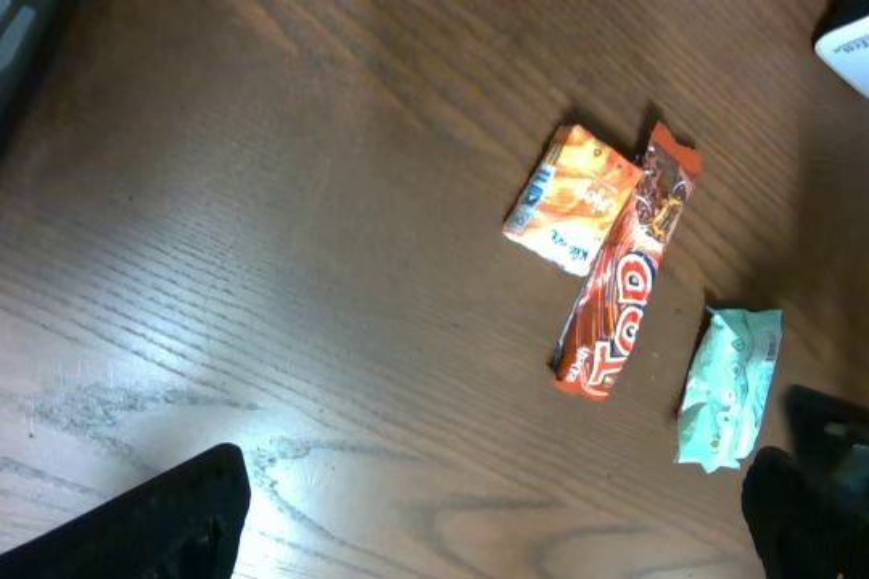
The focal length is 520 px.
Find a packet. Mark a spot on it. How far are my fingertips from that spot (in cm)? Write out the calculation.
Where the fingertips would meet: pixel (487, 476), depth: about 9.5 cm
Packet: pixel (597, 336), depth: about 33.2 cm
Forward = object depth - fingertip depth = 33.2 - 9.5 = 23.7 cm
Right of the fingertips: about 6.7 cm
Down from the fingertips: about -0.5 cm
Distance = sqrt(forward^2 + right^2 + down^2) = sqrt(23.7^2 + 6.7^2 + (-0.5)^2) = 24.6 cm
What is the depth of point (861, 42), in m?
0.325
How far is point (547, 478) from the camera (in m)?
0.374
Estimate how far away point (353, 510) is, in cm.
33.4
